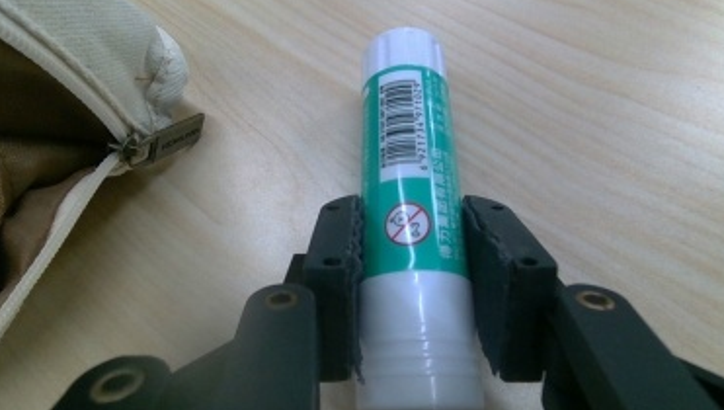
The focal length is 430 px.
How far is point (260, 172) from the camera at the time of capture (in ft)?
0.427

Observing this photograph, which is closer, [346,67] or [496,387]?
[496,387]

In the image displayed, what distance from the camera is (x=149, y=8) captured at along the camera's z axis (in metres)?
0.166

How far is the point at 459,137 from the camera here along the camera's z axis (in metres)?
0.134

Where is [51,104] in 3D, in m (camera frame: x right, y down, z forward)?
(-0.063, -0.020, 0.088)

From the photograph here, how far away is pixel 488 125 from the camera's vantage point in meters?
0.135

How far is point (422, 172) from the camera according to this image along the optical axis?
91 mm

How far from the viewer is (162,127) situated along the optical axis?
0.121m

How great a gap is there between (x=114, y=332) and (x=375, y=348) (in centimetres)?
7.3

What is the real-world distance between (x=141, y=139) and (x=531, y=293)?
0.326ft

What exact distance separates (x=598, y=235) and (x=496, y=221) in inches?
2.05

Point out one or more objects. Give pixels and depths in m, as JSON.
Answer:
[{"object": "green-and-white glue stick", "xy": [410, 207], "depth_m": 0.088}]

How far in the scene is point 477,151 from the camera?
13.1 cm

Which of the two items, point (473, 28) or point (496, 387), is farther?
point (473, 28)

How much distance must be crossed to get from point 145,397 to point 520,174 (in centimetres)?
11.0

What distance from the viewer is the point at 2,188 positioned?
0.085 meters

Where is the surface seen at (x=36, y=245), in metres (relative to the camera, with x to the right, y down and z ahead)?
(-0.066, 0.008, 0.087)

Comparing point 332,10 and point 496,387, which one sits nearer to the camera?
point 496,387
